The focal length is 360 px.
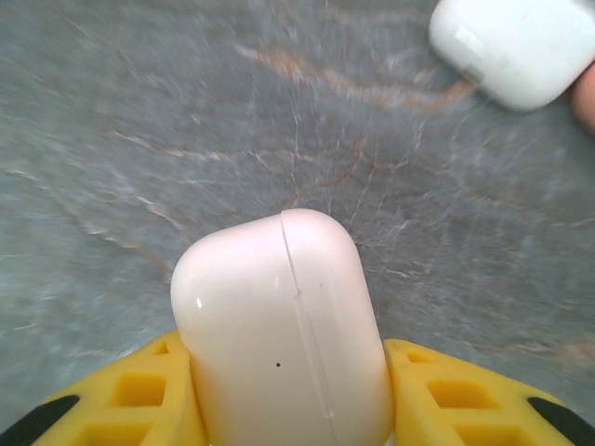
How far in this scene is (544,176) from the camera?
14.6 centimetres

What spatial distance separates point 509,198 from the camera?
0.479 feet

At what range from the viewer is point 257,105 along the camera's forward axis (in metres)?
0.157

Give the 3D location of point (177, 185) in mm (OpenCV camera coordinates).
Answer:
(-53, -15, 155)

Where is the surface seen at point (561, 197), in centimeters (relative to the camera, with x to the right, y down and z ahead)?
(10.5, -0.9, 14.5)

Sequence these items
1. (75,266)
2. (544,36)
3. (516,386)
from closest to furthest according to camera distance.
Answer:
(516,386) → (544,36) → (75,266)

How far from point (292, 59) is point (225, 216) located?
0.074m

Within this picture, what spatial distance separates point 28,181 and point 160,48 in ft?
0.274

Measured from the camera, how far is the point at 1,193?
160mm

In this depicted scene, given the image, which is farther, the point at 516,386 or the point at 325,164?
the point at 325,164

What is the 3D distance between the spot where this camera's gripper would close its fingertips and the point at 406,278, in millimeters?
67

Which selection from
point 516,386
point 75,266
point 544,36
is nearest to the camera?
point 516,386

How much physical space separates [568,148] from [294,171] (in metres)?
0.112

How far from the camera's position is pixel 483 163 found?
5.83 inches

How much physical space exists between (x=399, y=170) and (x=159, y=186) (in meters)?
0.102

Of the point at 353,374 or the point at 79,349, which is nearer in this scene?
the point at 353,374

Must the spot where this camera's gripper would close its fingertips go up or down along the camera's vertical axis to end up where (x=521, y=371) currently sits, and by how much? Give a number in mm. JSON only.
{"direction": "down", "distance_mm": 23}

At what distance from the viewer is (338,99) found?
0.155 meters

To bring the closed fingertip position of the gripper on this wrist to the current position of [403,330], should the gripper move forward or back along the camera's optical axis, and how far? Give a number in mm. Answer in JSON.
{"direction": "forward", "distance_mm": 49}

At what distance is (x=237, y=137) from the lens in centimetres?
15.6

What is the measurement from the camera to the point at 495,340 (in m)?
0.140

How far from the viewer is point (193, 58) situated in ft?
0.531

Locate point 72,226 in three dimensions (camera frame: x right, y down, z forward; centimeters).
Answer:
(-9.9, 0.3, 15.6)

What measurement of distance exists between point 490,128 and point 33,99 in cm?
20.2

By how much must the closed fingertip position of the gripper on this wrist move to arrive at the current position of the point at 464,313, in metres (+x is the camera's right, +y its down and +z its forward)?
(0.064, 0.002, 0.048)

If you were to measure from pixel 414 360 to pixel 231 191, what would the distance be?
101 mm

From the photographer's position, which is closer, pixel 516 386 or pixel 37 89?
pixel 516 386
